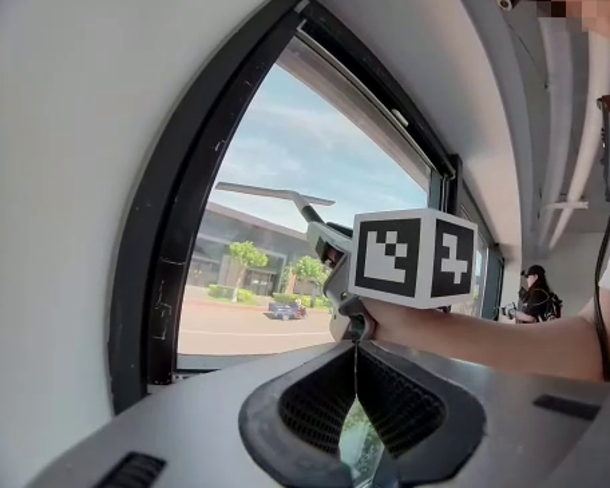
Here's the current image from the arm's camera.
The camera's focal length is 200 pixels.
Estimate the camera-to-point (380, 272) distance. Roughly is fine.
131 millimetres.

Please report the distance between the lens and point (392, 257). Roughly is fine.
124 millimetres.

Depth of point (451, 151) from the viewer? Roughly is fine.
734 millimetres.

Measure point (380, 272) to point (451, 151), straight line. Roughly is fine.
978 millimetres.

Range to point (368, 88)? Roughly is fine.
446 millimetres.

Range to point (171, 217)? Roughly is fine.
243 millimetres.

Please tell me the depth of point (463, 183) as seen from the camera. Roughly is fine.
902 millimetres.

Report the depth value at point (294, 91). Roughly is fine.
440 millimetres.

